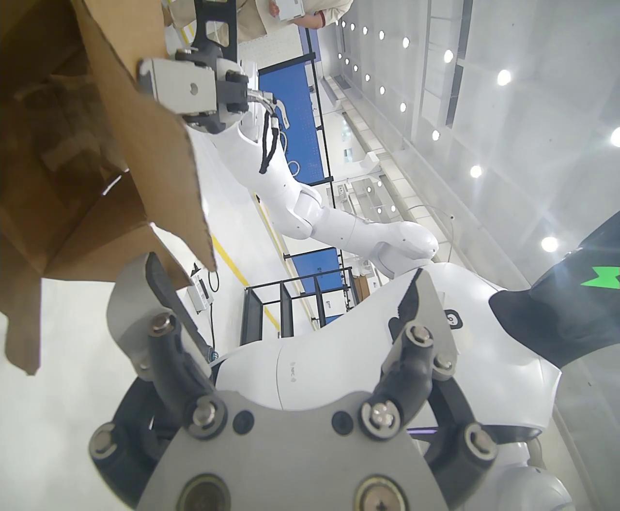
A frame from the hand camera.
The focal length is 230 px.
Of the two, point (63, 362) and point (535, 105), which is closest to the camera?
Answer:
point (63, 362)
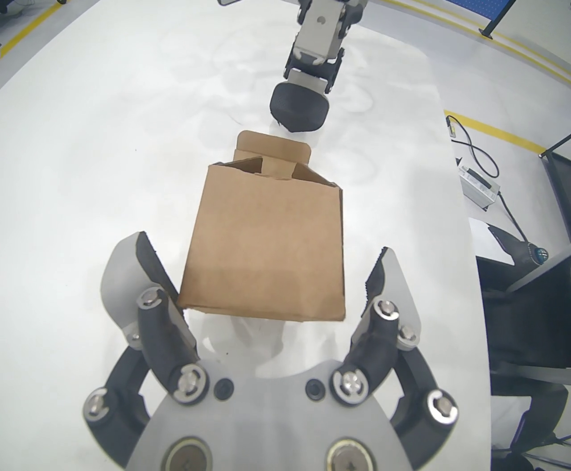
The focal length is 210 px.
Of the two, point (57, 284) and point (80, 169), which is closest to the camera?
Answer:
point (57, 284)
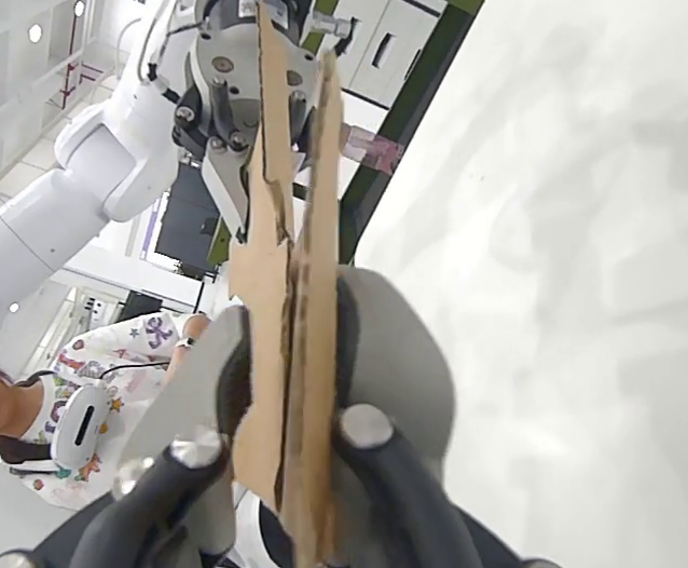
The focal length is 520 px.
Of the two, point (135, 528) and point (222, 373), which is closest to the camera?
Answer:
point (135, 528)
